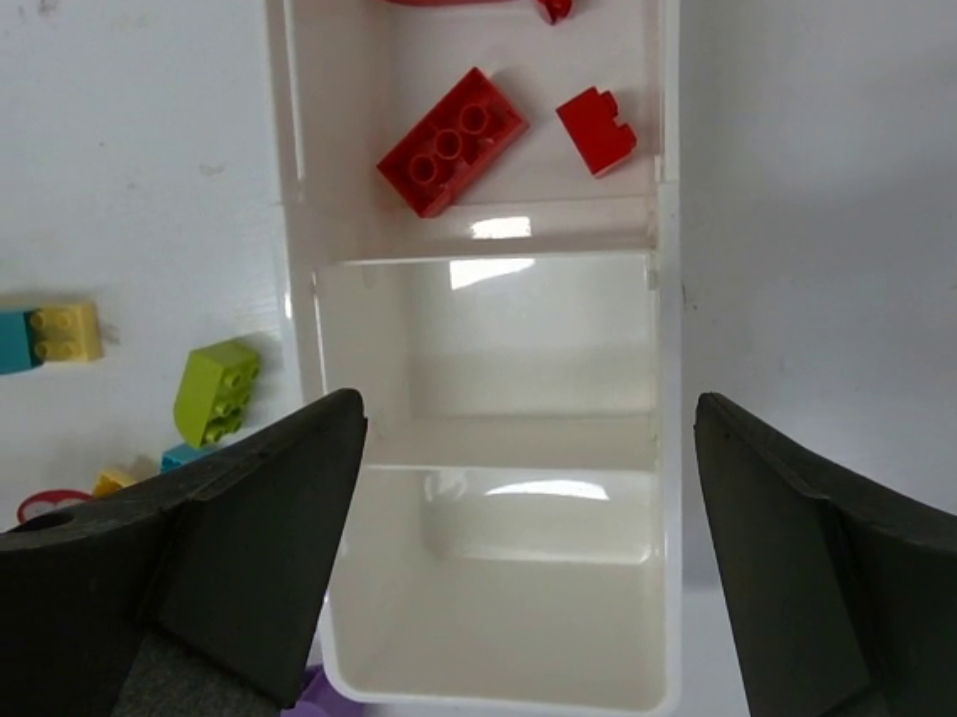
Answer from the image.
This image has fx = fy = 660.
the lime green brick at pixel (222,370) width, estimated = 3.4 cm.
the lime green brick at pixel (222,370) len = 5.5 cm.
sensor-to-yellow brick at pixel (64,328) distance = 34.9 cm.
